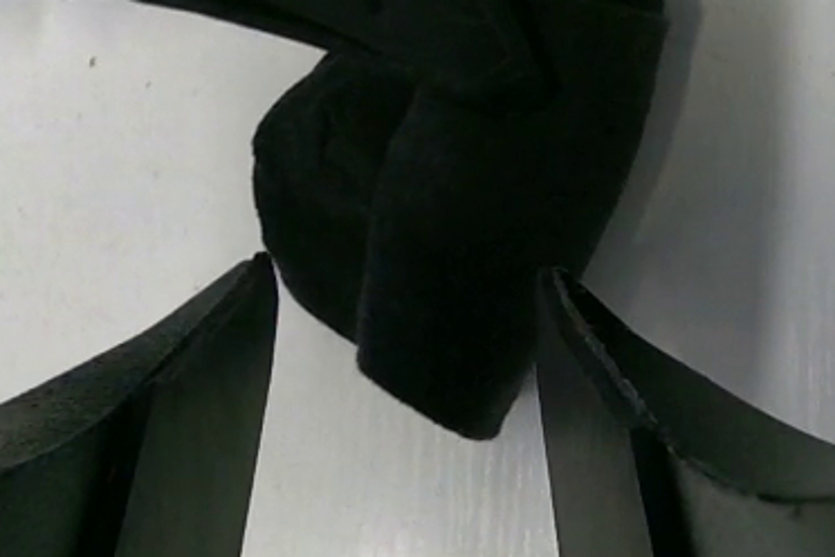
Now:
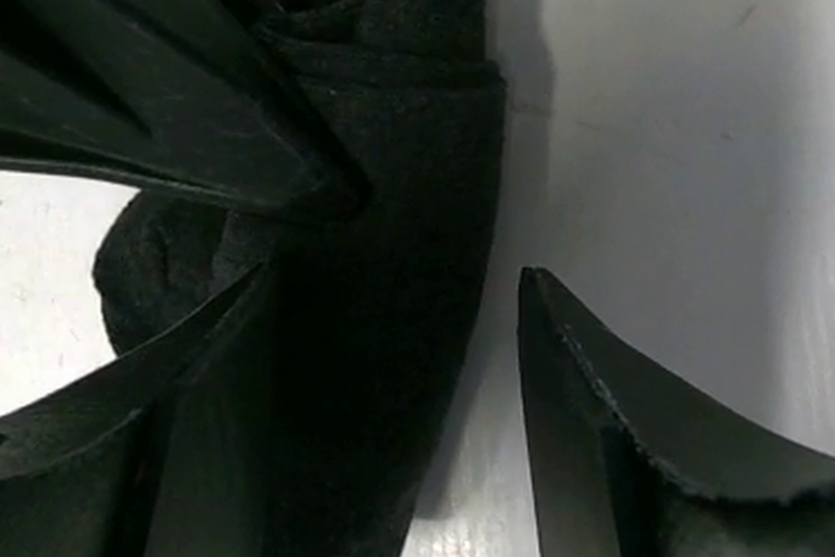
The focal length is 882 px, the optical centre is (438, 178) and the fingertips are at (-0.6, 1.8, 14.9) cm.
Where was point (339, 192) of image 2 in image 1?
[534, 83]
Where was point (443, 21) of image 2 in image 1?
out of view
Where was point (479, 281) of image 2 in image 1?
[624, 179]
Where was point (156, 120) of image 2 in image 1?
out of view
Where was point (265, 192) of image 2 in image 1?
[465, 77]
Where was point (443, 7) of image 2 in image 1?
out of view
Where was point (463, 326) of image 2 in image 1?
[606, 213]
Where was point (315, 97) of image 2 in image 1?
out of view
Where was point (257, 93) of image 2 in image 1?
out of view
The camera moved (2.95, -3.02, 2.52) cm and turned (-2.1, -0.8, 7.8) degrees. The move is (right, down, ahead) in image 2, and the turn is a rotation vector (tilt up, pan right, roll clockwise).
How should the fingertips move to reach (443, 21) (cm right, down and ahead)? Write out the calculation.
In image 1: out of view, so can't triangulate
Estimated depth ≈ 13.8 cm
Right of the camera = (x - centre x) * depth / focal length = (443 - 438) * 13.8 / 882 = 0.1 cm
Down from the camera = (y - centre y) * depth / focal length = (21 - 178) * 13.8 / 882 = -2.5 cm
Offset = (right, down, depth) - fingertips = (0.1, -2.5, 13.8) - (-0.6, 1.8, 14.9) = (0.7, -4.3, -1.1) cm
Between the fingers? no
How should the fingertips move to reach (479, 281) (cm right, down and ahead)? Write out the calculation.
In image 1: (624, 179)
Lens distortion: small
With the camera's turn undone = (624, 179) rotated by (2.1, 0.8, -7.8) degrees = (633, 121)
Parallax in y = 121 - 281 = -160 px
Pixels from centre = 121 - 178 = -57 px
Depth = (focal length * move down - pixels from centre * move ahead) / parallax = (882 * (-3.02) - (-57) * 2.52) / (-160) = (-2663.64 - (-143.64)) / (-160) = -2520 / (-160) = 15.8 cm
Right of the camera = (x - centre x) * depth / focal length = (479 - 438) * 15.8 / 882 = 0.7 cm
Down from the camera = (y - centre y) * depth / focal length = (281 - 178) * 15.8 / 882 = 1.8 cm
Offset = (right, down, depth) - fingertips = (0.7, 1.8, 15.8) - (-0.6, 1.8, 14.9) = (1.3, 0.0, 0.9) cm
Between the fingers? maybe
